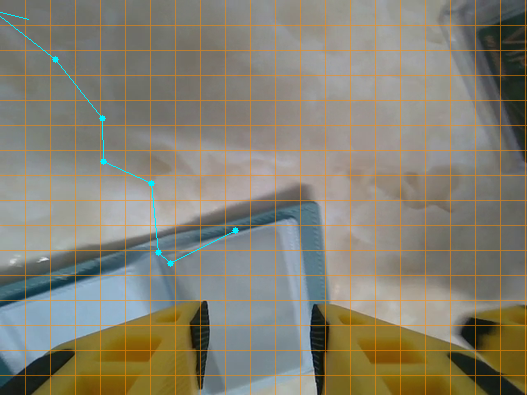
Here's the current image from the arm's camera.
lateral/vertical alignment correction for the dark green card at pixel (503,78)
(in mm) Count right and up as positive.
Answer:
[120, 56]
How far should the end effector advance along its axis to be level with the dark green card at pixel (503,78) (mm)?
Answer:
101
